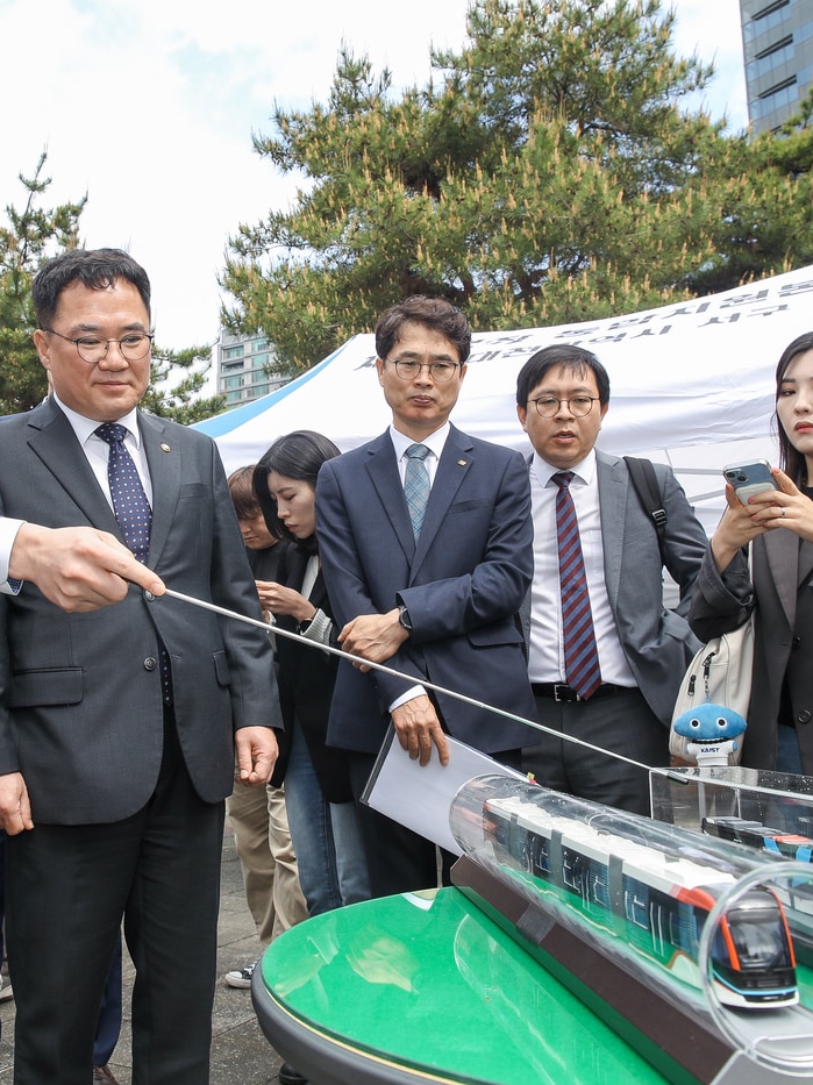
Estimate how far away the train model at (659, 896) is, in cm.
110.4
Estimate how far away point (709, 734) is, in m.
2.039
